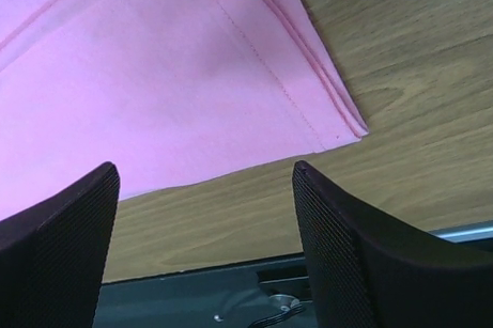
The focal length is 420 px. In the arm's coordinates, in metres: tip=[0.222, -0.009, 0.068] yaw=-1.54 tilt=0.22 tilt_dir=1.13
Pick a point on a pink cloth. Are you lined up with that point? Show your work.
Pink cloth: pixel (85, 11)
Going straight down, the gripper lands at: (229, 72)
Gap right in the picture ~ -0.062 m
Gap up in the picture ~ 0.026 m
Picture right, in the arm's axes = (cos(yaw), sin(yaw)) = (cos(-1.54), sin(-1.54)) = (0.031, -1.000)
Picture up, in the arm's axes = (-sin(yaw), cos(yaw)) = (1.000, 0.031)
Move = gap right * picture right + gap up * picture up = -0.062 * (0.031, -1.000) + 0.026 * (1.000, 0.031) = (0.024, 0.063) m
Target = tip + move = (0.222, -0.009) + (0.024, 0.063) = (0.246, 0.054) m
Length of the move = sqrt(0.024**2 + 0.063**2) = 0.067 m
Lined up (within 0.02 m)? 0.067 >= 0.02, so no
